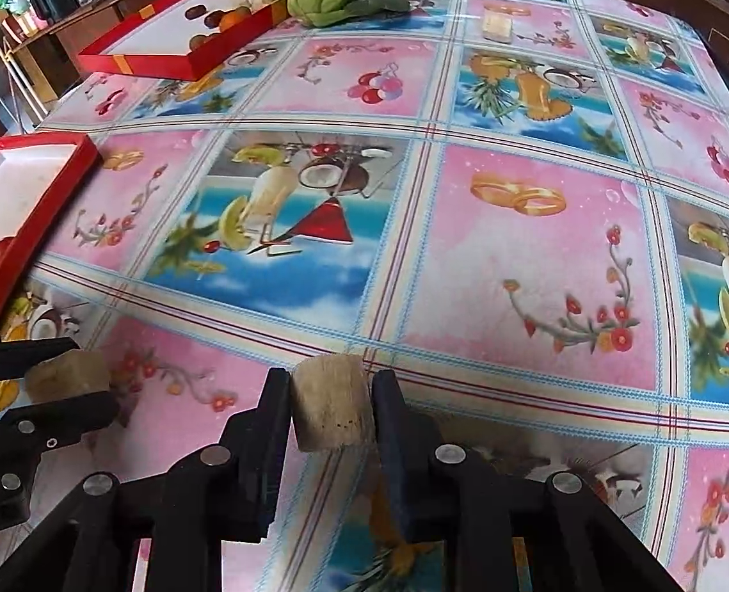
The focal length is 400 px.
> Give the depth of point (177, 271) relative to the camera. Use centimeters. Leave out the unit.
19.4
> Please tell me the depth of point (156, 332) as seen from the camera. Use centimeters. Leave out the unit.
17.6
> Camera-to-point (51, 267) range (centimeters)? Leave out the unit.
20.9
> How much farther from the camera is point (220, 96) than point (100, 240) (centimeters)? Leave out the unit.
6.5
